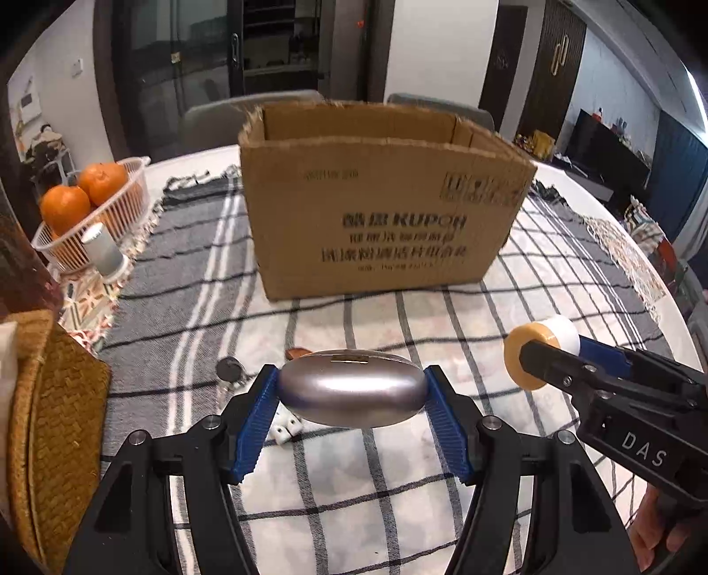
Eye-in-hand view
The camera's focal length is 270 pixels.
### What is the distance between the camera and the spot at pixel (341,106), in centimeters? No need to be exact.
About 23 centimeters

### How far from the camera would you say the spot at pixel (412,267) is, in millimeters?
About 241 millimeters

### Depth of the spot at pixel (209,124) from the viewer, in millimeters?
About 483 millimeters

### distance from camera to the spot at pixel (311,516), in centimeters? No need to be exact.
About 14 centimeters

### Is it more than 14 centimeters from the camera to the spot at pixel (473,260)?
Yes

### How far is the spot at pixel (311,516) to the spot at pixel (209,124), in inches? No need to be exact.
About 29 inches

